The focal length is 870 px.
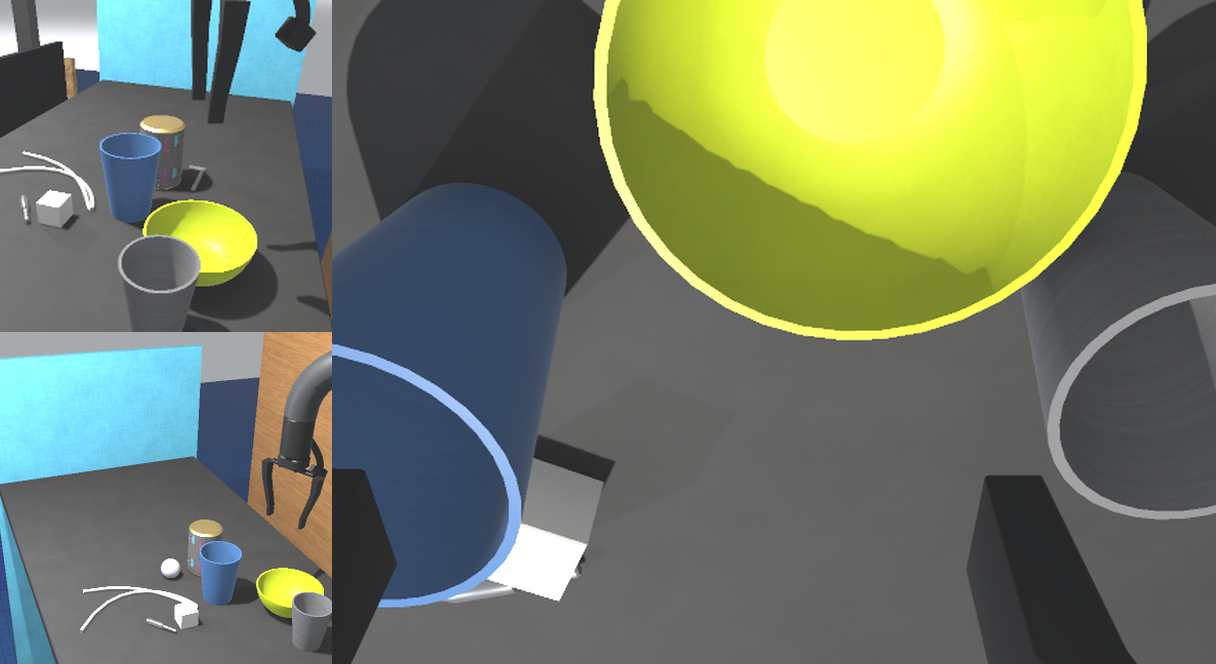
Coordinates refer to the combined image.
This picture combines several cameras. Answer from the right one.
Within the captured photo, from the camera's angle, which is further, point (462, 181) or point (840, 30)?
point (462, 181)

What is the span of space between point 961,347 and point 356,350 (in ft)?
0.674

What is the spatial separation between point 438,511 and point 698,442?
115 mm

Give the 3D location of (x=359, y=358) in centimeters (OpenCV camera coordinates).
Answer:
(-8.9, 0.6, 18.7)

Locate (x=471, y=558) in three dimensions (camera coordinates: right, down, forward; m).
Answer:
(-0.081, 0.060, 0.231)

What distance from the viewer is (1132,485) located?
0.795 ft

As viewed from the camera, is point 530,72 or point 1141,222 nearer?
point 1141,222

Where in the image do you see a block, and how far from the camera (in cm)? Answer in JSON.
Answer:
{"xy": [550, 530], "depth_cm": 32.5}

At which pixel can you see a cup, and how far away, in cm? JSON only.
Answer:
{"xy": [463, 342], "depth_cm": 20.9}

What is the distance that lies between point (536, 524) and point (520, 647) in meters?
0.127

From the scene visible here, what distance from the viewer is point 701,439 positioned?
34.3 cm

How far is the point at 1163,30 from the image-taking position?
255 mm

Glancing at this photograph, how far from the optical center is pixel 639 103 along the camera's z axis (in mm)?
233

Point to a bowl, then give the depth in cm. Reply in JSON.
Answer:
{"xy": [866, 147], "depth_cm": 27.1}

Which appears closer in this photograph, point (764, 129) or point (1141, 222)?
point (1141, 222)

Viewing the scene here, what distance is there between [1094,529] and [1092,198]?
0.625 feet

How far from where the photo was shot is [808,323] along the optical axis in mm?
251

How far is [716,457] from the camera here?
1.142 ft

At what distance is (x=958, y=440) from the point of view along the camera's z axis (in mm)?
341

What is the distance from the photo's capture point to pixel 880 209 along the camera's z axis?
0.894ft
